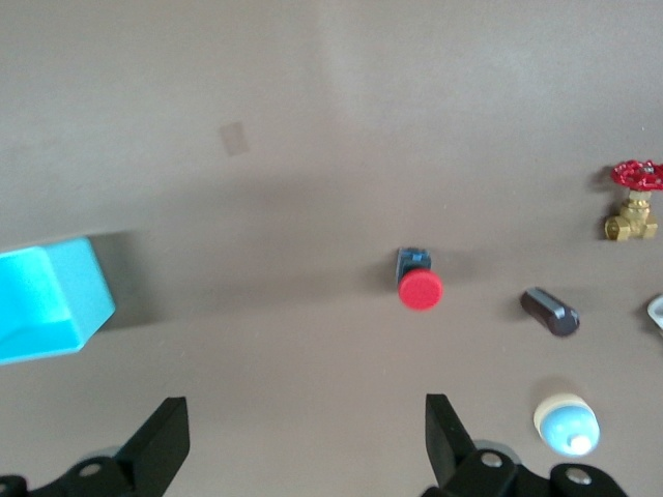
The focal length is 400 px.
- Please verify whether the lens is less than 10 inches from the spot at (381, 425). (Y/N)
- N
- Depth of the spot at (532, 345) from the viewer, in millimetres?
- 438 millimetres
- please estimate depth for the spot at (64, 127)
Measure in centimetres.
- 39.8 centimetres
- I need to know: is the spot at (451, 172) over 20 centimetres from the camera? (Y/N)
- Y
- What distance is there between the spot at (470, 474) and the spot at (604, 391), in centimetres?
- 45.5 centimetres
